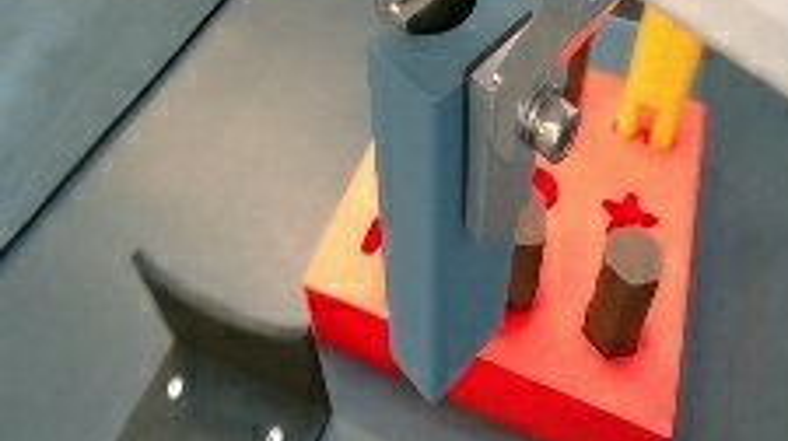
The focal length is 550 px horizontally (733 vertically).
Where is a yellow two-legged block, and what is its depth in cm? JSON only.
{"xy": [656, 68], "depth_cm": 36.7}
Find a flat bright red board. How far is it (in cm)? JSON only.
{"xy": [527, 397], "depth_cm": 32.5}
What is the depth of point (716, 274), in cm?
37.9
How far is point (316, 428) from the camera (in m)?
0.346
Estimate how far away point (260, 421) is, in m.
0.349
